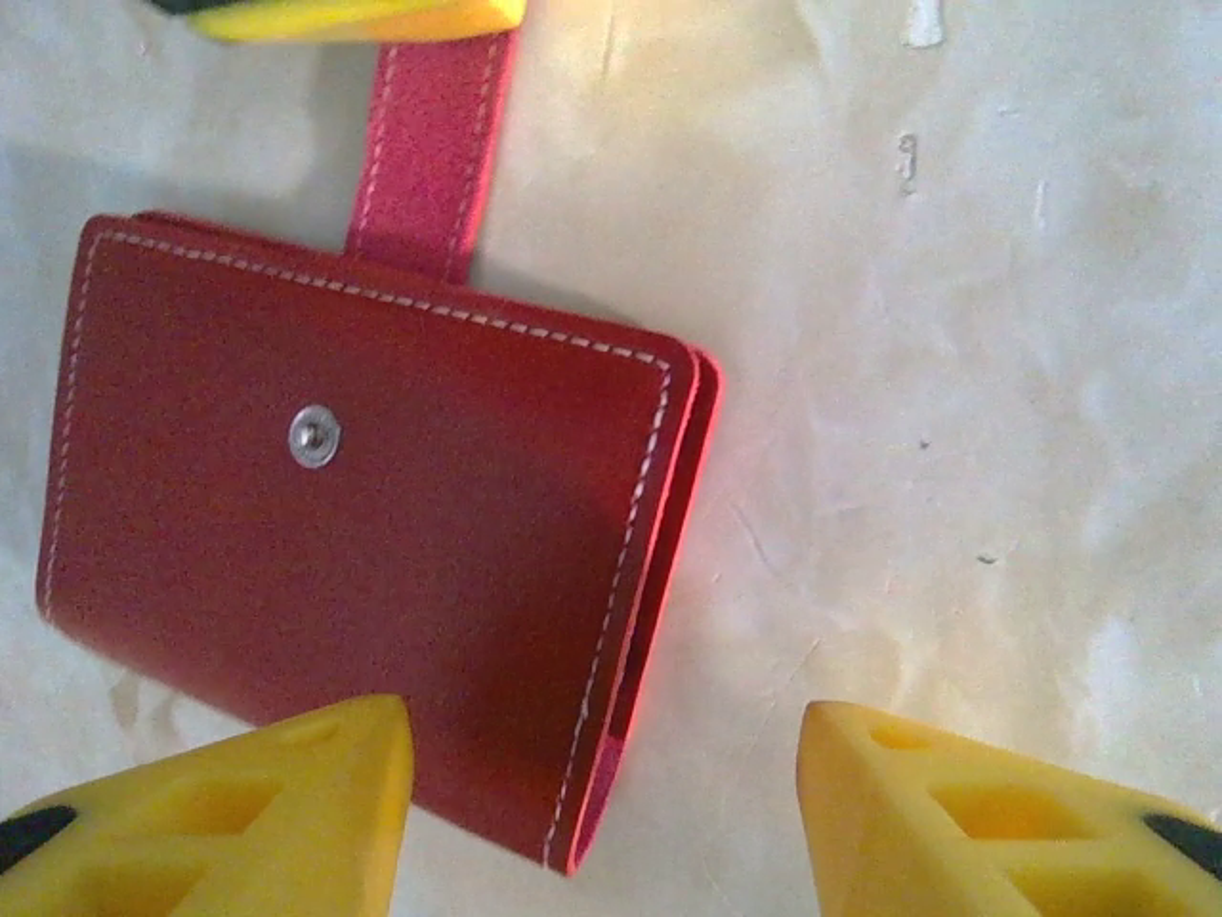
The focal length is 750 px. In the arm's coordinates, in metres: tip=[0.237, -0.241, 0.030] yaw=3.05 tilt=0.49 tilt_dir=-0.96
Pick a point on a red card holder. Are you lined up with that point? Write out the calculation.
Red card holder: at (472, 558)
Going straight down, the gripper lands at: (618, 721)
Offset right in the picture ≈ -0.021 m
Offset up in the picture ≈ 0.021 m
Picture right, in the arm's axes = (cos(yaw), sin(yaw)) = (cos(3.05), sin(3.05)) = (-0.996, 0.091)
Picture up, in the arm's axes = (-sin(yaw), cos(yaw)) = (-0.091, -0.996)
Move = offset right * picture right + offset up * picture up = -0.021 * (-0.996, 0.091) + 0.021 * (-0.091, -0.996) = (0.019, -0.023) m
New position = tip + move = (0.237, -0.241) + (0.019, -0.023) = (0.256, -0.264) m
Length of the move = sqrt(0.019^2 + (-0.023)^2) = 0.030 m
Lined up (within 0.02 m)? 0.030 >= 0.02, so no
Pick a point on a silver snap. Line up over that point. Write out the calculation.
Silver snap: at (316, 428)
Going straight down, the gripper lands at: (618, 721)
Offset right in the picture ≈ -0.046 m
Offset up in the picture ≈ 0.038 m
Picture right, in the arm's axes = (cos(yaw), sin(yaw)) = (cos(3.05), sin(3.05)) = (-0.996, 0.091)
Picture up, in the arm's axes = (-sin(yaw), cos(yaw)) = (-0.091, -0.996)
Move = offset right * picture right + offset up * picture up = -0.046 * (-0.996, 0.091) + 0.038 * (-0.091, -0.996) = (0.042, -0.042) m
New position = tip + move = (0.237, -0.241) + (0.042, -0.042) = (0.279, -0.283) m
Length of the move = sqrt(0.042^2 + (-0.042)^2) = 0.059 m
Lined up before the move (within 0.02 m)? 0.059 >= 0.02, so no
